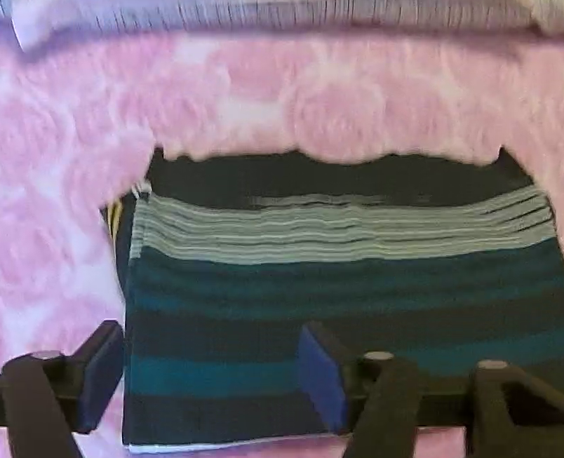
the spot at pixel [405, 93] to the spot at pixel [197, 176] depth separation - 0.13 meters
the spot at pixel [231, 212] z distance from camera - 0.50 meters
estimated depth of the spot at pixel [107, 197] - 0.52 meters
